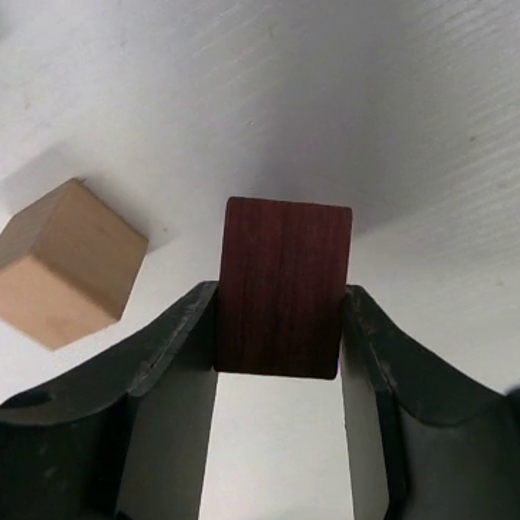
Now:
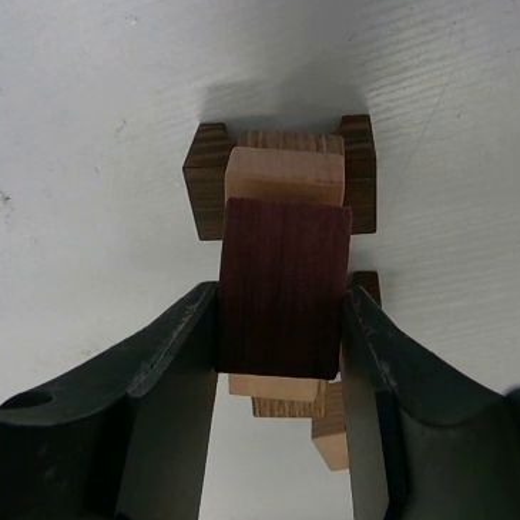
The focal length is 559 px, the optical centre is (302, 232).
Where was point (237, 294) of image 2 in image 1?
moved
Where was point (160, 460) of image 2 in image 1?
on the gripper
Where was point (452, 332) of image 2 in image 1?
[143, 39]
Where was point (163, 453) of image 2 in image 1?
on the gripper
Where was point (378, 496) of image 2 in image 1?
on the gripper
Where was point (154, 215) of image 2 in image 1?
out of view
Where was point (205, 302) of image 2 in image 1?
on the gripper
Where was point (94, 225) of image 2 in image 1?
out of view
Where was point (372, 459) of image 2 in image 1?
on the gripper
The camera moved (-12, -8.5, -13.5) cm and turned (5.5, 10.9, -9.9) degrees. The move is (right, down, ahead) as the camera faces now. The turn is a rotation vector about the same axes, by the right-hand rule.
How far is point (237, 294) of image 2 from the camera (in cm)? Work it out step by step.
In image 1: it moved, so can't triangulate
Depth ≈ 13.5 cm
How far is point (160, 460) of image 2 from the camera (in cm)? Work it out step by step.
In image 1: it moves with the camera, so can't triangulate
Depth ≈ 8.5 cm
